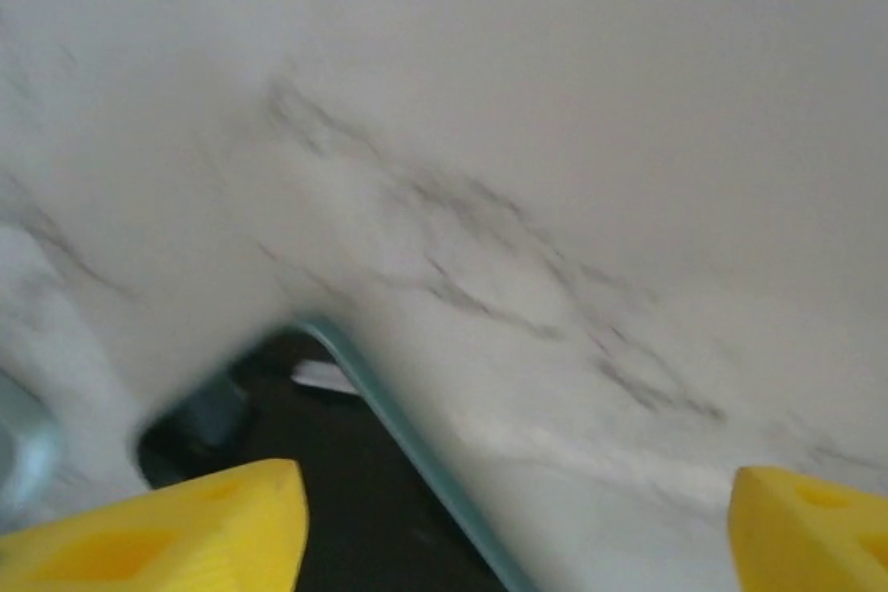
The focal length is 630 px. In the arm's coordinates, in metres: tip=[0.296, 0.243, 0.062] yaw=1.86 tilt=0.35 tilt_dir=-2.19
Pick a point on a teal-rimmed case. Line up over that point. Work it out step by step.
Teal-rimmed case: at (339, 539)
Where the gripper would land: (568, 378)
Gap right in the picture ≈ -0.054 m
Gap up in the picture ≈ -0.042 m
Picture right, in the arm's axes = (cos(yaw), sin(yaw)) = (cos(1.86), sin(1.86)) = (-0.285, 0.958)
Picture up, in the arm's axes = (-sin(yaw), cos(yaw)) = (-0.958, -0.285)
Move = gap right × picture right + gap up × picture up = -0.054 × (-0.285, 0.958) + (-0.042) × (-0.958, -0.285) = (0.056, -0.040) m
Goal = tip + move = (0.296, 0.243) + (0.056, -0.040) = (0.352, 0.203) m
Distance to move = √(0.056² + (-0.040)²) = 0.069 m
Lined up before moving (within 0.02 m)? 0.069 ≥ 0.02, so no
